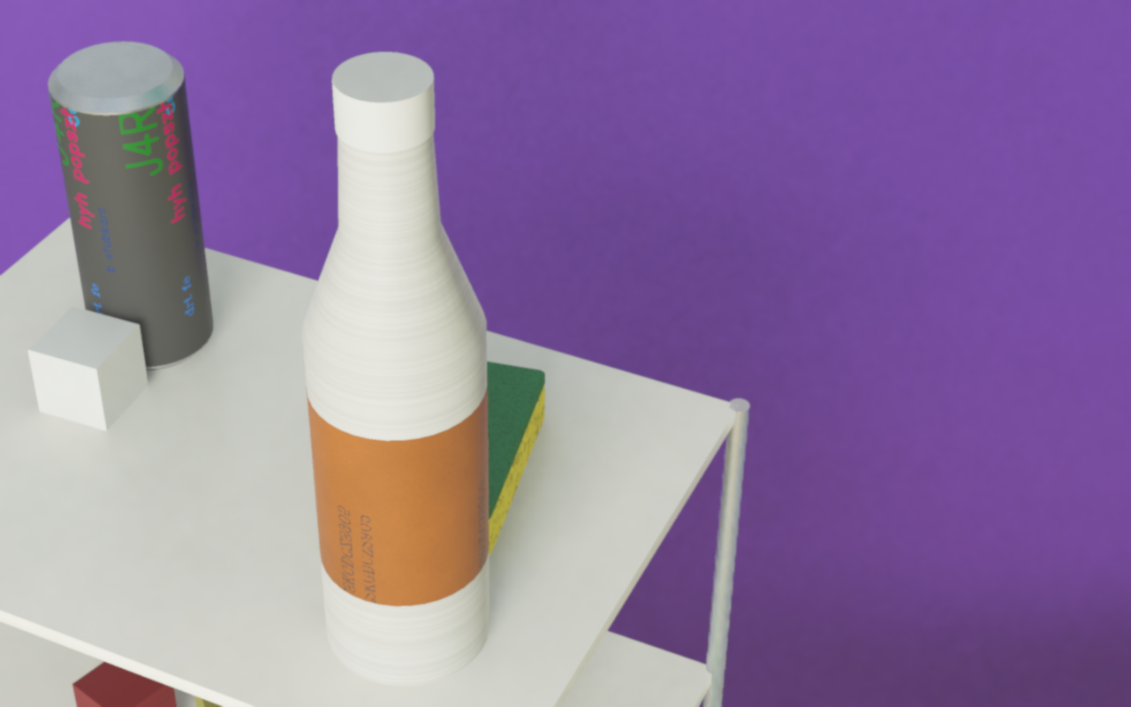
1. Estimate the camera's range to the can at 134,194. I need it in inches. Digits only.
30.8
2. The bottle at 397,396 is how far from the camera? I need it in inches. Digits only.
24.4
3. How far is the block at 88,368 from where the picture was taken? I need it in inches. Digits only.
31.1
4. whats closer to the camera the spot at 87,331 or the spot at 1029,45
spot at 87,331
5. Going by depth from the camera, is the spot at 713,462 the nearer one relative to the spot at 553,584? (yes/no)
no
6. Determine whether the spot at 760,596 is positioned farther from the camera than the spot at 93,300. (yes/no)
yes
